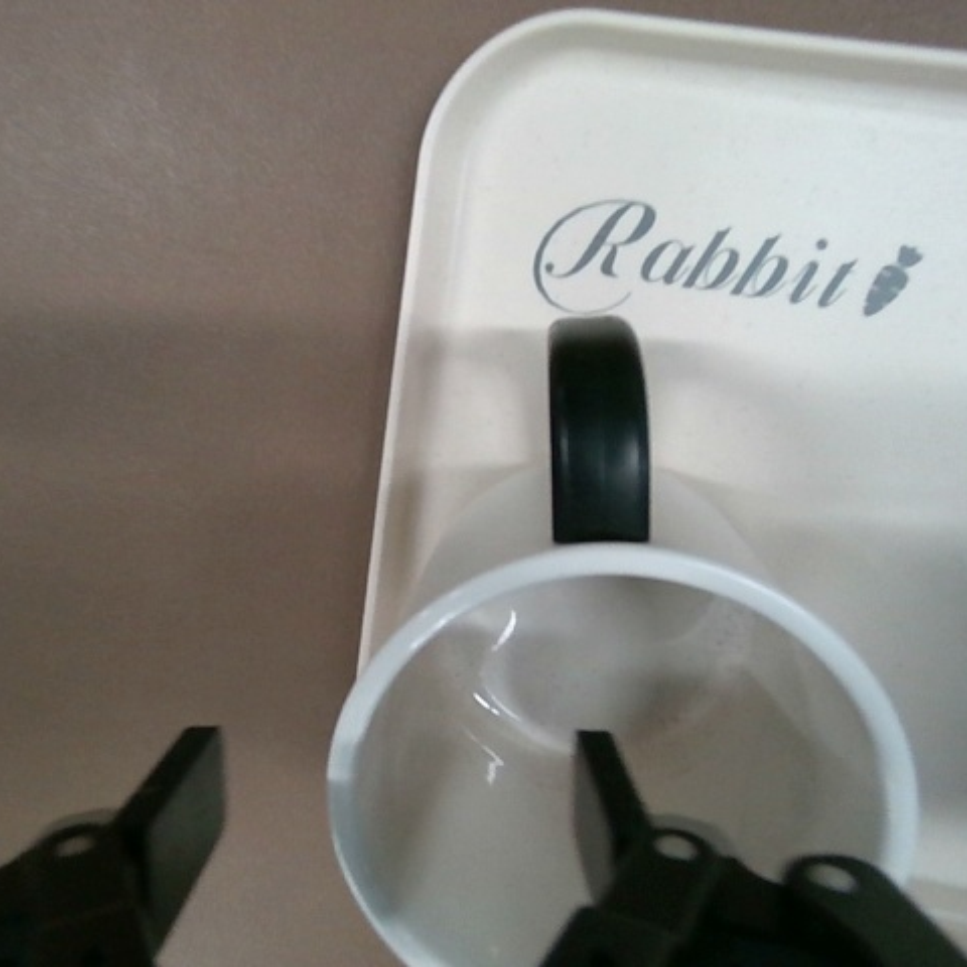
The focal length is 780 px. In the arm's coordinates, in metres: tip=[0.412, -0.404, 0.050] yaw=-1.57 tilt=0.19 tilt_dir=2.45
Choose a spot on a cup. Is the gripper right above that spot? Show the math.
Cup: pixel (621, 687)
Going straight down, the gripper lands at: (396, 786)
Offset right in the picture: about 0.052 m
Offset up in the picture: about -0.004 m
Picture right, in the arm's axes = (cos(yaw), sin(yaw)) = (cos(-1.57), sin(-1.57)) = (0.001, -1.000)
Picture up, in the arm's axes = (-sin(yaw), cos(yaw)) = (1.000, 0.001)
Move = offset right * picture right + offset up * picture up = 0.052 * (0.001, -1.000) + (-0.004) * (1.000, 0.001) = (-0.004, -0.052) m
Target = tip + move = (0.412, -0.404) + (-0.004, -0.052) = (0.408, -0.456) m
Length of the move = sqrt((-0.004)^2 + (-0.052)^2) = 0.052 m
Lined up (within 0.02 m)? 0.052 >= 0.02, so no
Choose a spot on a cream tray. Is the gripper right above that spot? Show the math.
Cream tray: pixel (460, 242)
Going straight down, the gripper lands at: (396, 786)
Offset right in the picture: about 0.010 m
Offset up in the picture: about 0.113 m
Picture right, in the arm's axes = (cos(yaw), sin(yaw)) = (cos(-1.57), sin(-1.57)) = (0.001, -1.000)
Picture up, in the arm's axes = (-sin(yaw), cos(yaw)) = (1.000, 0.001)
Move = offset right * picture right + offset up * picture up = 0.010 * (0.001, -1.000) + 0.113 * (1.000, 0.001) = (0.113, -0.010) m
Target = tip + move = (0.412, -0.404) + (0.113, -0.010) = (0.525, -0.414) m
Length of the move = sqrt(0.113^2 + (-0.010)^2) = 0.113 m
Lined up (within 0.02 m)? 0.113 >= 0.02, so no
